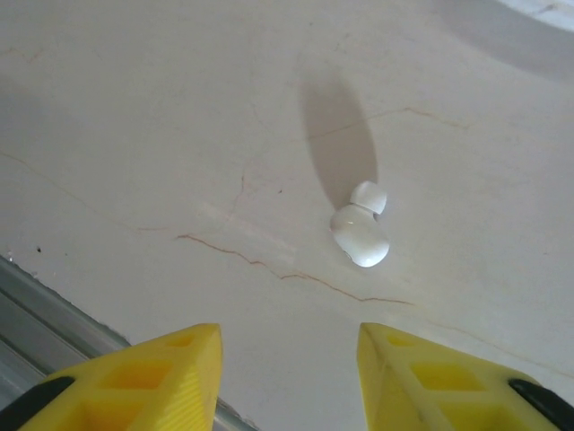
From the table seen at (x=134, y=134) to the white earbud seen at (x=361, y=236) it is 10.4 cm.
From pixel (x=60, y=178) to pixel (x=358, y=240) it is 14.4 cm.
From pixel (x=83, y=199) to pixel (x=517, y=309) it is 18.1 cm.
